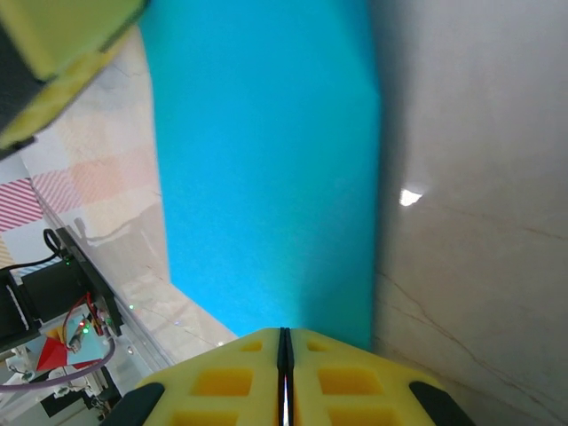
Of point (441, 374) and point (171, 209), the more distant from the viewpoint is point (171, 209).
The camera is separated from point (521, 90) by 4.4 cm.
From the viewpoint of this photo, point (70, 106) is 21.5 cm away.
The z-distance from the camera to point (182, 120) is 11.5 cm.
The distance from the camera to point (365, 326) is 8.4 cm.
